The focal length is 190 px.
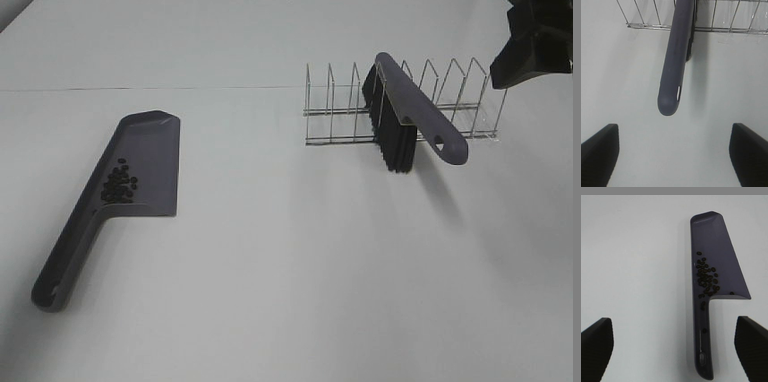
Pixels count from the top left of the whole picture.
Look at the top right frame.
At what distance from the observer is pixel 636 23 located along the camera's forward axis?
1.415ft

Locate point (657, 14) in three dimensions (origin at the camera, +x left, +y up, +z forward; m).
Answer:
(0.039, 0.176, 0.431)

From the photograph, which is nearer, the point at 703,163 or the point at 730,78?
the point at 703,163

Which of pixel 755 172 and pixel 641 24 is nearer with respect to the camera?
pixel 755 172

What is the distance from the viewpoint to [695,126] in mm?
367

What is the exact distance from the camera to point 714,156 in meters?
0.352

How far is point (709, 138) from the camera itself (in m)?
0.360

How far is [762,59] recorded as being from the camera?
385mm

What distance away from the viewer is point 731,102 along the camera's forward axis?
0.371 m

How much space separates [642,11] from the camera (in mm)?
442

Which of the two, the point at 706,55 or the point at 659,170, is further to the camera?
the point at 706,55

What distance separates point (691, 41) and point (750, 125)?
0.198 metres

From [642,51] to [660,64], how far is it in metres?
0.053

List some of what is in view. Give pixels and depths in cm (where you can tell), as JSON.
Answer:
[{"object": "wire rack", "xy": [732, 29]}, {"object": "brush handle", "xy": [673, 66], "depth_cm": 25.4}]

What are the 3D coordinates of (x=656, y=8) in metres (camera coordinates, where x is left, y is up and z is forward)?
(0.041, 0.192, 0.436)

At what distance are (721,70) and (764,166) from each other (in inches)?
12.58

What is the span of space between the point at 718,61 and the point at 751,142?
1.036 feet

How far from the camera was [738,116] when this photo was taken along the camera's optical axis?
36.4 centimetres
